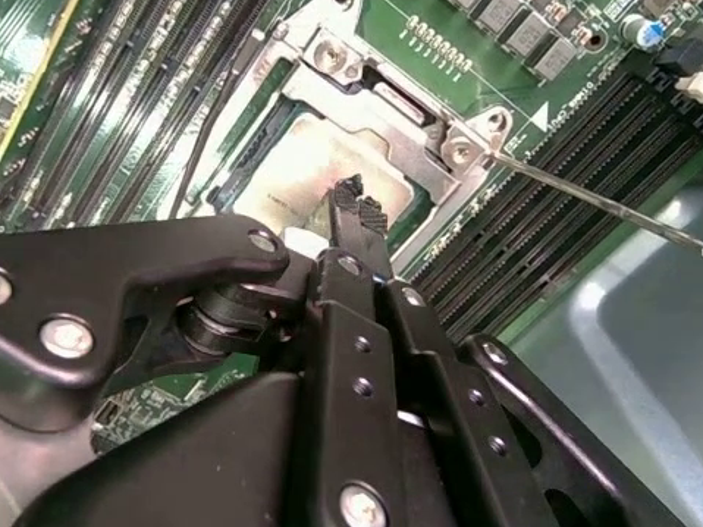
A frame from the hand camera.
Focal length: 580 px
Question: The locking lever at pixel (636, 217) and the surface at (269, 168): which one is nearer to the camera?
Answer: locking lever at pixel (636, 217)

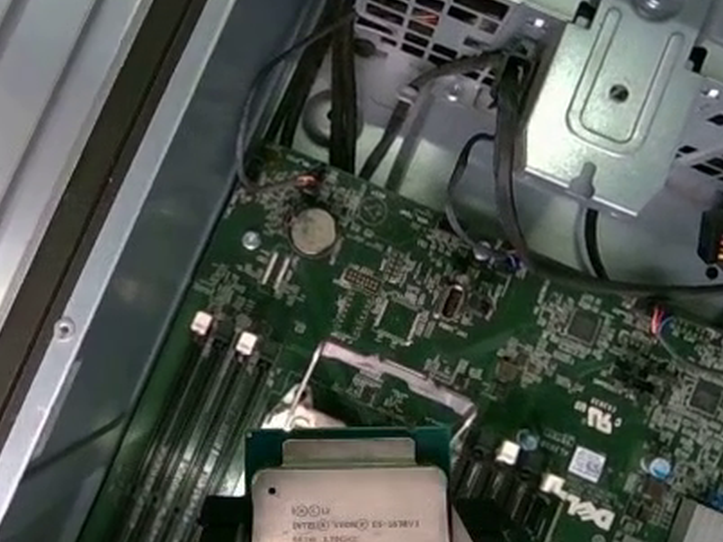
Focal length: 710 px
Question: The surface at (590, 285) and the surface at (142, 53): which one is nearer to the camera?
Answer: surface at (142, 53)

